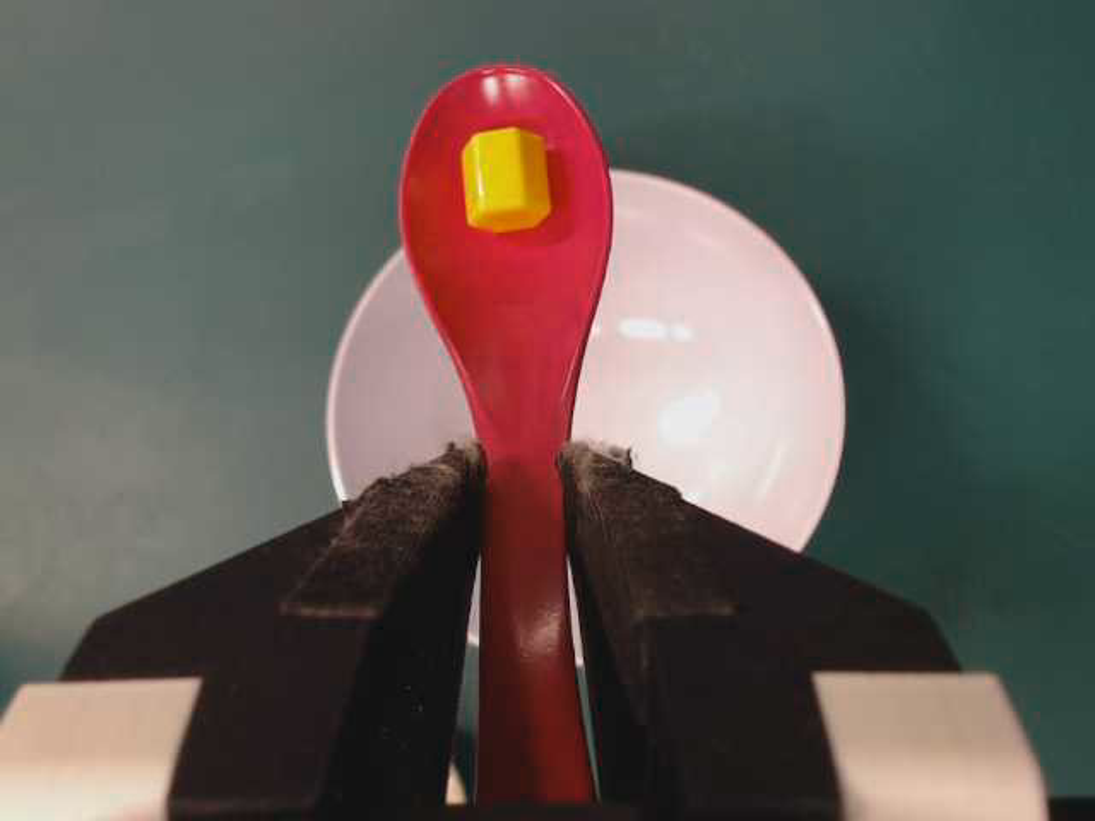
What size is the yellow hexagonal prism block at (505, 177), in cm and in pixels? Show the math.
Physical span ≈ 1.4 cm
Edge pixels: (501, 129), (510, 231)
Span in the image = √((510 - 501)² + (231 - 129)²) = 102 px
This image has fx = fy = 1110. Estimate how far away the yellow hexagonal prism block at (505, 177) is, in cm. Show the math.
Depth = focal length × physical span / span in the image = 1110 × 1.4 / 102 = 15.2 cm
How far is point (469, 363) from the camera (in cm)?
15.4
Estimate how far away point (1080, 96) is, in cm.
41.3
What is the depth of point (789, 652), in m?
0.084
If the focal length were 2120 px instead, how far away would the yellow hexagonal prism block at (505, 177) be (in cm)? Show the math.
Depth = focal length × physical span / span in the image = 2120 × 1.4 / 102 = 29.1 cm
